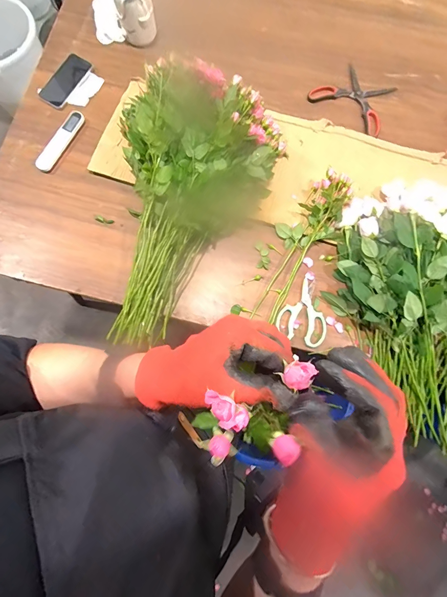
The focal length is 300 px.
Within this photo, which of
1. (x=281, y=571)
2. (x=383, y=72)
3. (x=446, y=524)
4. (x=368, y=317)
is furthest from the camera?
(x=446, y=524)

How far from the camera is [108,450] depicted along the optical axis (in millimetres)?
243

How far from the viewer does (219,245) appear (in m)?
0.701

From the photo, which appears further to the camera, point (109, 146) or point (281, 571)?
point (109, 146)

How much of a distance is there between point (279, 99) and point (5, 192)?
757 mm

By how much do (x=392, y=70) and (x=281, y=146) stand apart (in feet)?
1.488

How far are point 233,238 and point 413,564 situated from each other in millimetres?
1677

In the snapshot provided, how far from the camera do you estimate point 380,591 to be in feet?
4.337

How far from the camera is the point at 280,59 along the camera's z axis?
85.8 cm

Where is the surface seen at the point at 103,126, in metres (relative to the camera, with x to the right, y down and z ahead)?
(-0.317, -0.452, 0.776)

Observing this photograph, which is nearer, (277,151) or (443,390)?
(443,390)

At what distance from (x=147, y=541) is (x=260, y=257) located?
1.853 feet

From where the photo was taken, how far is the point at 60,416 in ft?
0.809

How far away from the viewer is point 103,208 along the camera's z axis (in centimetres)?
73.4

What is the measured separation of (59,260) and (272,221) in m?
0.516

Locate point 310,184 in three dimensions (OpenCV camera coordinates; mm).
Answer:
(221, -288, 748)

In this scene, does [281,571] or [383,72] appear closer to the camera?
[281,571]

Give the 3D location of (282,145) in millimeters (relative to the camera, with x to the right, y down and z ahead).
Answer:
(146, -382, 736)

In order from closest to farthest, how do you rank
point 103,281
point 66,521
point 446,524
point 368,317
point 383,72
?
point 66,521 < point 368,317 < point 103,281 < point 383,72 < point 446,524

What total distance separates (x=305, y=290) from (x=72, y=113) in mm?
745

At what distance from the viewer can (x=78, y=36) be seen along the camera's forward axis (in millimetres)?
842

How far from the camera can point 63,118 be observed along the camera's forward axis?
770 mm

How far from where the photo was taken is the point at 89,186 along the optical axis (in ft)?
2.463
